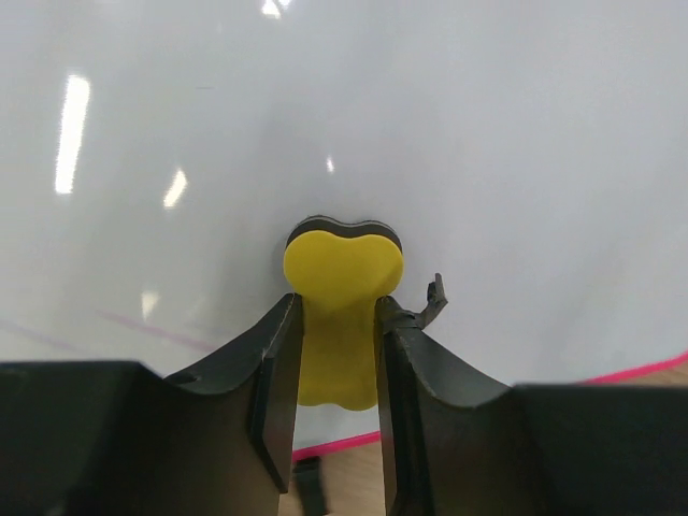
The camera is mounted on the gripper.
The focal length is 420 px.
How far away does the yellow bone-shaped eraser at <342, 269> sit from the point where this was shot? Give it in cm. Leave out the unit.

13.3

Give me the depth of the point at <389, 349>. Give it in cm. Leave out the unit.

9.7

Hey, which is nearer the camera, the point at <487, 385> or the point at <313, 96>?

point at <487, 385>

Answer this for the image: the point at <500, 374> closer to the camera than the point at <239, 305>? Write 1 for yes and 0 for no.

0

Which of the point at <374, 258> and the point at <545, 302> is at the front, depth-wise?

point at <374, 258>

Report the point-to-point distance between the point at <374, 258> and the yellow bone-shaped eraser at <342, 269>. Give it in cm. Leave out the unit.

1.1

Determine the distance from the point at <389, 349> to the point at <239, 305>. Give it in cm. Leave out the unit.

7.5

